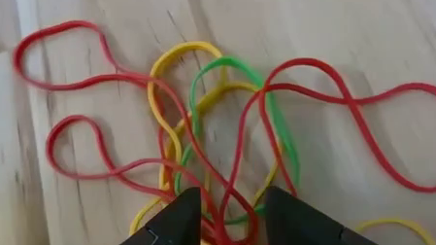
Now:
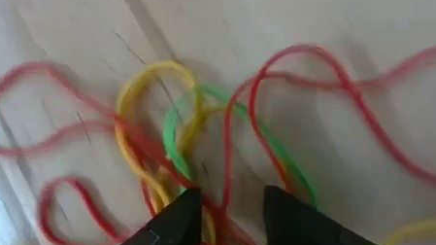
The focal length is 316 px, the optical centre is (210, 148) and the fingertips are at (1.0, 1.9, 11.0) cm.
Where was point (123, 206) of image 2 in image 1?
[133, 151]
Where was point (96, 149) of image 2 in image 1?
[123, 100]
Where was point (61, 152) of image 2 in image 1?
[90, 95]
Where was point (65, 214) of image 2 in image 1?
[74, 147]
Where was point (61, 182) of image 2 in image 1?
[81, 120]
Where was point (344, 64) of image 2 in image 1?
[346, 82]
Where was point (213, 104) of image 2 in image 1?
[234, 84]
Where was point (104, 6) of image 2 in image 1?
out of view
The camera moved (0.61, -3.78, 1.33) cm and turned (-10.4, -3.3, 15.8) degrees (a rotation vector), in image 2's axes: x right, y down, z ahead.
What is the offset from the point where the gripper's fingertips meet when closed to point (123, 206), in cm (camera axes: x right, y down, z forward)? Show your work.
Match in image 1: (133, 151)
Lens distortion: small
Corrected for the turn = (133, 151) rotated by (10.4, 3.3, -15.8) degrees = (147, 113)
Disparity in y = 113 - 206 = -93 px
Pixels from centre = 113 - 148 = -35 px
Depth = (focal length * move down - pixels from centre * move ahead) / disparity = (316 * (-3.78) - (-35) * 1.33) / (-93) = (-1194.48 - (-46.55)) / (-93) = -1147.93 / (-93) = 12.3 cm
Right of the camera = (x - centre x) * depth / focal length = (123 - 210) * 12.3 / 316 = -3.4 cm
Down from the camera = (y - centre y) * depth / focal length = (206 - 148) * 12.3 / 316 = 2.3 cm
Offset = (right, down, depth) - fingertips = (-3.4, 2.3, 12.3) - (1.0, 1.9, 11.0) = (-4.4, 0.4, 1.3) cm
Between the fingers? maybe
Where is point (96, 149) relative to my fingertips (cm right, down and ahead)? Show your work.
Match in image 1: (123, 100)
Lens distortion: small
Corrected for the turn = (123, 100) rotated by (10.4, 3.3, -15.8) degrees = (121, 65)
Disparity in y = 65 - 149 = -84 px
Pixels from centre = 65 - 148 = -83 px
Depth = (focal length * move down - pixels from centre * move ahead) / disparity = (316 * (-3.78) - (-83) * 1.33) / (-84) = (-1194.48 - (-110.39)) / (-84) = -1084.09 / (-84) = 12.9 cm
Right of the camera = (x - centre x) * depth / focal length = (96 - 210) * 12.9 / 316 = -4.7 cm
Down from the camera = (y - centre y) * depth / focal length = (149 - 148) * 12.9 / 316 = 0.0 cm
Offset = (right, down, depth) - fingertips = (-4.7, 0.0, 12.9) - (1.0, 1.9, 11.0) = (-5.7, -1.9, 1.9) cm
Between the fingers? no
